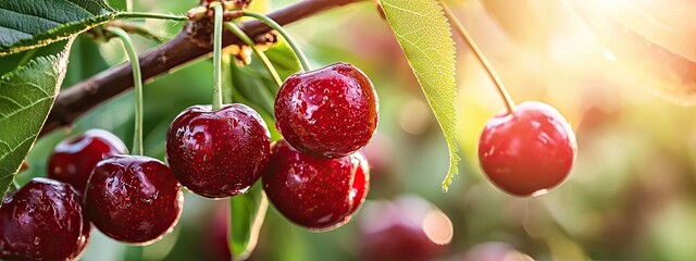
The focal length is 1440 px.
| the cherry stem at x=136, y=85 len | 2.9 cm |
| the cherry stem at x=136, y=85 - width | 0.2 cm |
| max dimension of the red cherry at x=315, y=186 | 2.3 cm |
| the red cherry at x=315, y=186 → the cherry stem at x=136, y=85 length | 4.7 cm |
